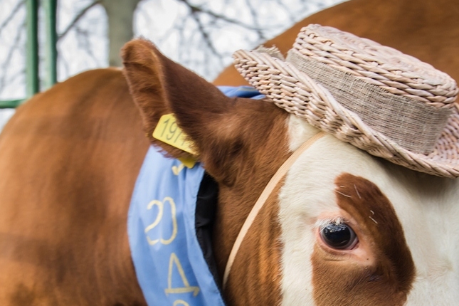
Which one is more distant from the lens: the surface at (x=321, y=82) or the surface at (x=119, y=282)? The surface at (x=119, y=282) is deeper.
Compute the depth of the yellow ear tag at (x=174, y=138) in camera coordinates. I'd estimate 84.6 centimeters.
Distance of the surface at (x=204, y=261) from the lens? It's roughly 82.6 centimeters from the lens.
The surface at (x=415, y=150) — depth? 78.4 centimeters, roughly.
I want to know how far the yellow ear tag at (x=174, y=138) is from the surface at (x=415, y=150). Just about 20.5 centimeters.
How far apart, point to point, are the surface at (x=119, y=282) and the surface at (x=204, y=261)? roughly 14.1 centimeters
